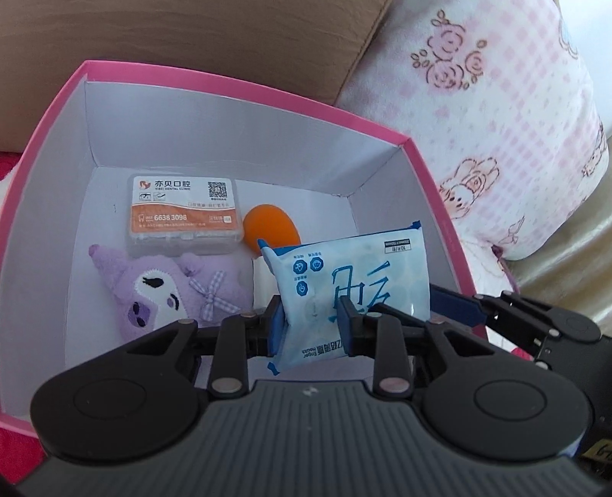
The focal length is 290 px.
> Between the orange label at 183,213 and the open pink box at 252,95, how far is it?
98 mm or so.
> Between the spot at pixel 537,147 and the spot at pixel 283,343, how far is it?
422 mm or so.
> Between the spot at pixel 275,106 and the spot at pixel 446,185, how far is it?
238 mm or so.
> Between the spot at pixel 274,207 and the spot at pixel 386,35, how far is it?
203 mm or so.
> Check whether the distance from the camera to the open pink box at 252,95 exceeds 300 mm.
No.
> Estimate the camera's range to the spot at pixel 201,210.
I'd estimate 200 mm.
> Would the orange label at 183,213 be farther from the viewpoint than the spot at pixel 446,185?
No.
